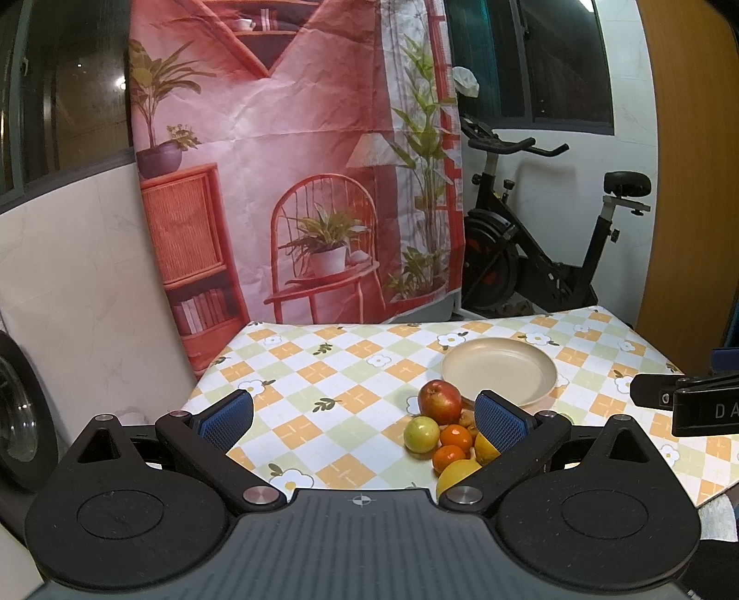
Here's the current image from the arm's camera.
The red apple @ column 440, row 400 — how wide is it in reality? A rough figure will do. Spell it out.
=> Sixty-five millimetres
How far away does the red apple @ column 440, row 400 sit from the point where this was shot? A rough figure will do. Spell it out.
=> Four hundred thirty-three millimetres
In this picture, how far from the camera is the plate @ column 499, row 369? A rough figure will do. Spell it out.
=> Five hundred fifty millimetres
